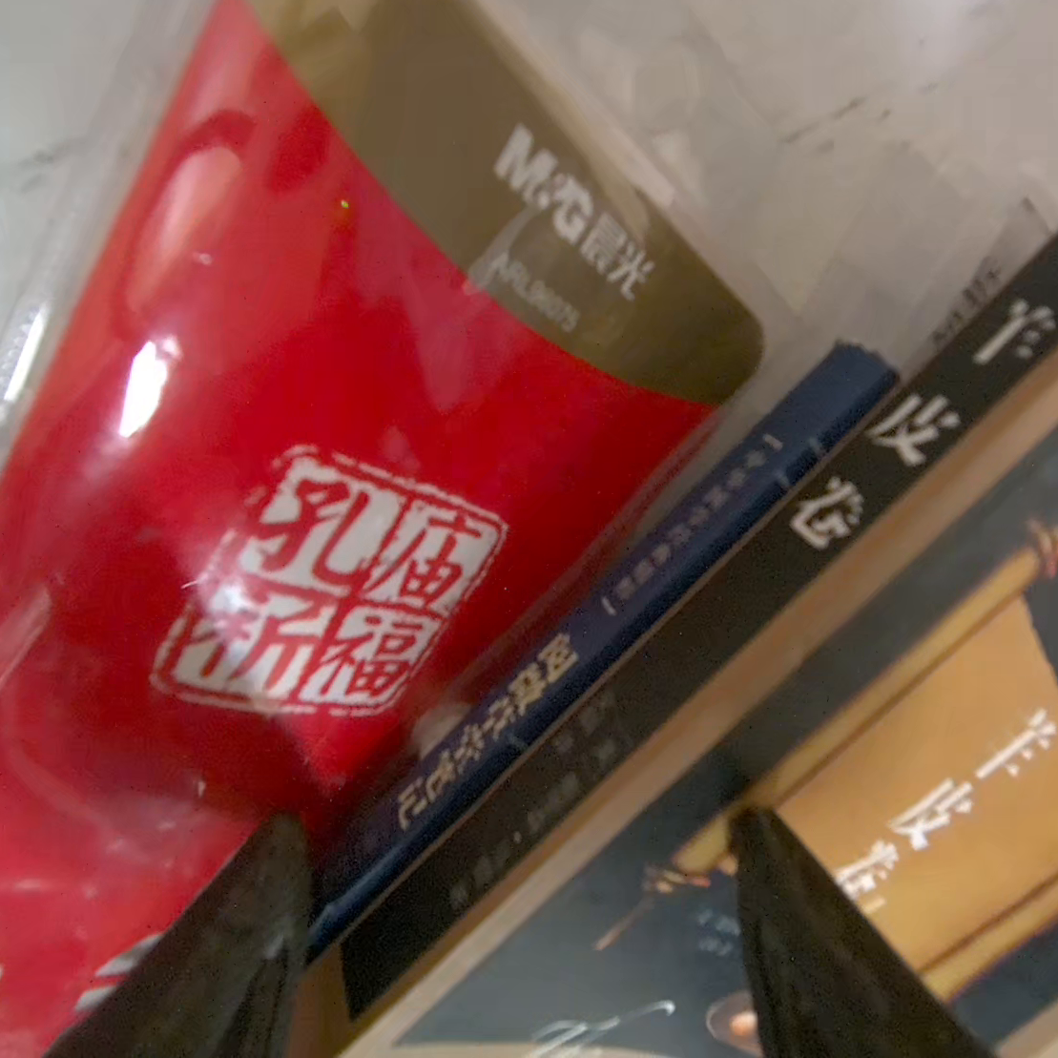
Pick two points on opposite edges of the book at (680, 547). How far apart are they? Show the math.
Physical span ~ 10.4 cm
Edges: (326, 898), (875, 355)
Apparent span = sqrt((875 - 326)**2 + (898 - 355)**2) = 772 px
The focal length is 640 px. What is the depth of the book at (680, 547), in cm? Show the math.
Depth = focal length * physical span / apparent span = 640 * 10.4 / 772 = 8.6 cm
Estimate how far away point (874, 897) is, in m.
0.09
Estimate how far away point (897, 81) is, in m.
0.09
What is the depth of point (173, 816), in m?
0.09
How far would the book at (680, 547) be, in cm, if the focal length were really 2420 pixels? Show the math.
Depth = focal length * physical span / apparent span = 2420 * 10.4 / 772 = 32.6 cm
